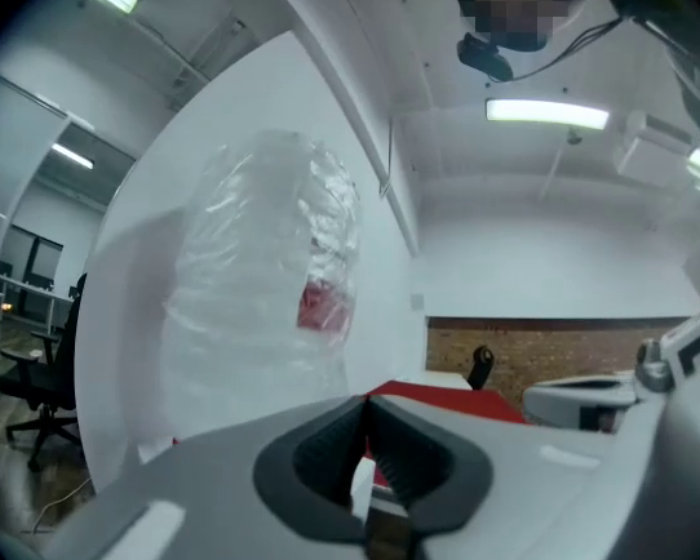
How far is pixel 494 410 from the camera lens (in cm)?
63.9

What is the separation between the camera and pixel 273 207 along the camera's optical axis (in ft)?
0.654

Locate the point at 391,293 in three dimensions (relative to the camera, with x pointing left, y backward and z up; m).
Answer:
(-0.305, -1.393, -0.097)

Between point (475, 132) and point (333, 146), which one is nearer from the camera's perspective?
point (333, 146)

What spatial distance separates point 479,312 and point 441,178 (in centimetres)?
159.1

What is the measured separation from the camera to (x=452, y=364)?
1.878m

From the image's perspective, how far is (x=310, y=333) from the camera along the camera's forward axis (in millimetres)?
199

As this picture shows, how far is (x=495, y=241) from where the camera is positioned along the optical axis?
1.888 metres

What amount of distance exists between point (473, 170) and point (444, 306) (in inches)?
61.78

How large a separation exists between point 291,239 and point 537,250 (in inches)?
102.72

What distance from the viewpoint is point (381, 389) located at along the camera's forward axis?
106.6cm

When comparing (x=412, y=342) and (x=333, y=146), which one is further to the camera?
(x=412, y=342)

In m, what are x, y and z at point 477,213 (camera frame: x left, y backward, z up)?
(-1.518, -2.056, 0.836)

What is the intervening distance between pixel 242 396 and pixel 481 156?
8.233 ft

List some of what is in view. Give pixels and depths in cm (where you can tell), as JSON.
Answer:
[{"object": "office chair", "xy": [40, 383]}, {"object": "bottle", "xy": [271, 279], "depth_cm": 18.6}]

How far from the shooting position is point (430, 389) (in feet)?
3.590

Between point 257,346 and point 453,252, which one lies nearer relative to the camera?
point 257,346

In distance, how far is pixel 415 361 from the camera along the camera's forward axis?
1.907 metres
